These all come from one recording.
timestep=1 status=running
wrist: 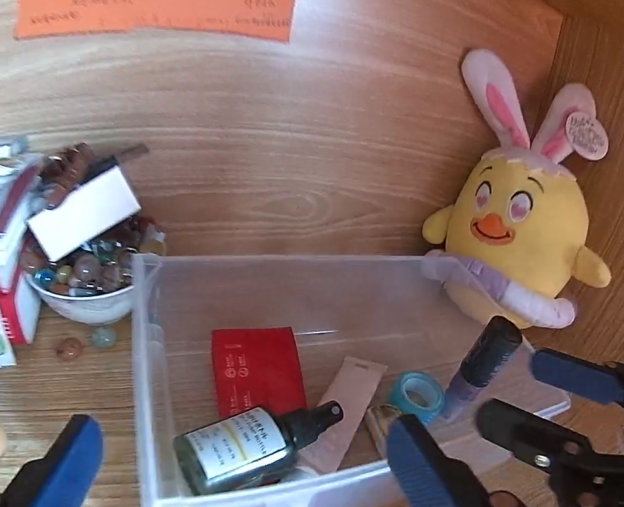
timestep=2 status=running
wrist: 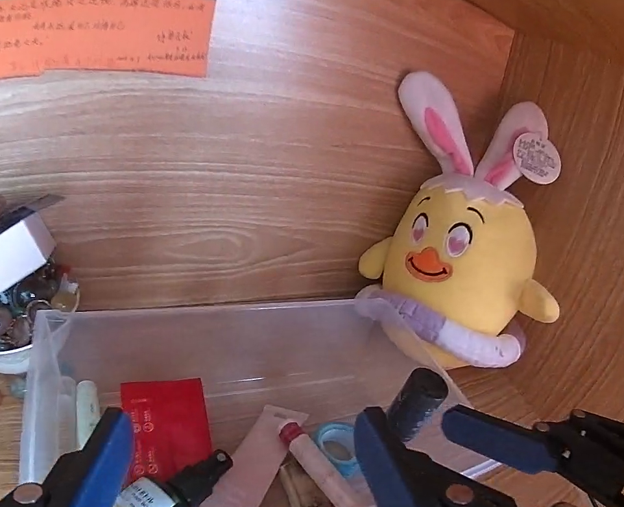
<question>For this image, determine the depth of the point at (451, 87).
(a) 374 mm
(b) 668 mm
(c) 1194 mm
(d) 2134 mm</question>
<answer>(a) 374 mm</answer>
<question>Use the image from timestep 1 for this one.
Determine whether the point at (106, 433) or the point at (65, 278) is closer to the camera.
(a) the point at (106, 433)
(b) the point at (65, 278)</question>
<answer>(a) the point at (106, 433)</answer>
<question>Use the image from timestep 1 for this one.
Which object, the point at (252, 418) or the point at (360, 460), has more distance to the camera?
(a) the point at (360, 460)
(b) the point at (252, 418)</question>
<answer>(a) the point at (360, 460)</answer>
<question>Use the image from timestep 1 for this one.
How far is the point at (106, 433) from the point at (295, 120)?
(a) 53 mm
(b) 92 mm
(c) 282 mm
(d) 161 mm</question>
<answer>(c) 282 mm</answer>
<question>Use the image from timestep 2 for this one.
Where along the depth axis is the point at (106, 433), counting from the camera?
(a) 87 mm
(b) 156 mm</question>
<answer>(a) 87 mm</answer>
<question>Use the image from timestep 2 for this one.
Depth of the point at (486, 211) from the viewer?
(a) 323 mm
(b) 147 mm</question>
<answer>(a) 323 mm</answer>
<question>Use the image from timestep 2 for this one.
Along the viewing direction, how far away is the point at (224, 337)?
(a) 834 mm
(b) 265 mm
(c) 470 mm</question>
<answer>(b) 265 mm</answer>
